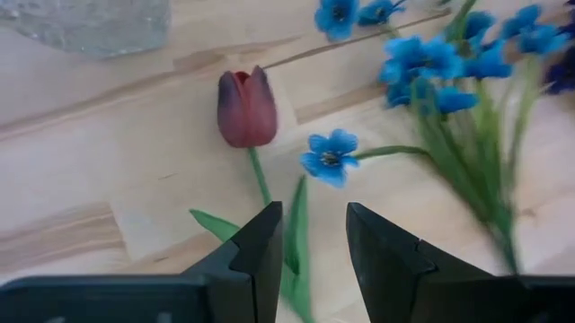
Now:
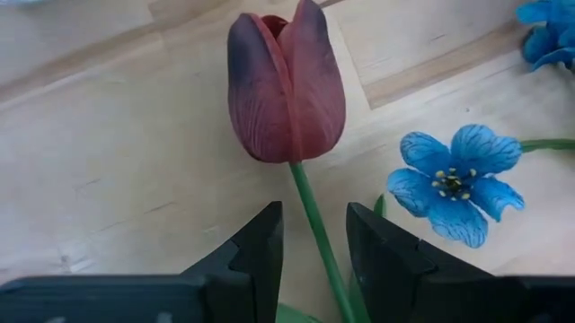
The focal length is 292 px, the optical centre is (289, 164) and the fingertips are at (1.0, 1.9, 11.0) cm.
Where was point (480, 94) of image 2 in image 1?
[363, 119]
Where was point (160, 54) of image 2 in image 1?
[177, 88]
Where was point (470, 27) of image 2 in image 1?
[354, 82]
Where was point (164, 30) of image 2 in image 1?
[180, 75]
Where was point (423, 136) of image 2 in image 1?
[318, 136]
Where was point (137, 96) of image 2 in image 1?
[162, 110]
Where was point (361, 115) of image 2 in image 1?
[292, 127]
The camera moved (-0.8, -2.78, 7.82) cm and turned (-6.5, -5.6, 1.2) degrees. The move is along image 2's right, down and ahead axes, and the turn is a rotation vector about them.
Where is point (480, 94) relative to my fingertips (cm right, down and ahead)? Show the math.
Same point in image 1: (363, 119)
Lens distortion: small
Corrected for the turn = (363, 119) rotated by (6.5, 5.6, -1.2) degrees = (395, 80)
Shift in x = 395 - 480 = -85 px
Pixels from centre = 395 - 289 = 106 px
Depth = (focal length * move right - pixels from centre * move ahead) / shift = (292 * (-0.8) - 106 * 7.82) / (-85) = (-233.6 - 828.92) / (-85) = -1062.52 / (-85) = 12.5 cm
Right of the camera = (x - centre x) * depth / focal length = (480 - 289) * 12.5 / 292 = 8.2 cm
Down from the camera = (y - centre y) * depth / focal length = (94 - 164) * 12.5 / 292 = -3.0 cm
Offset = (right, down, depth) - fingertips = (8.2, -3.0, 12.5) - (1.0, 1.9, 11.0) = (7.2, -4.9, 1.5) cm
Is that point where the fingertips would close? no
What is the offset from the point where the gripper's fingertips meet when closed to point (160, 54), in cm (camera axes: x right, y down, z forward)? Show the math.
Same point in image 1: (177, 88)
Lens distortion: small
Corrected for the turn = (177, 88) rotated by (6.5, 5.6, -1.2) degrees = (203, 57)
Shift in x = 203 - 160 = 43 px
Pixels from centre = 203 - 289 = -86 px
Depth = (focal length * move right - pixels from centre * move ahead) / shift = (292 * (-0.8) - (-86) * 7.82) / 43 = (-233.6 - (-672.52)) / 43 = 438.92 / 43 = 10.2 cm
Right of the camera = (x - centre x) * depth / focal length = (160 - 289) * 10.2 / 292 = -4.5 cm
Down from the camera = (y - centre y) * depth / focal length = (54 - 164) * 10.2 / 292 = -3.8 cm
Offset = (right, down, depth) - fingertips = (-4.5, -3.8, 10.2) - (1.0, 1.9, 11.0) = (-5.5, -5.7, -0.8) cm
Is that point where the fingertips would close? no
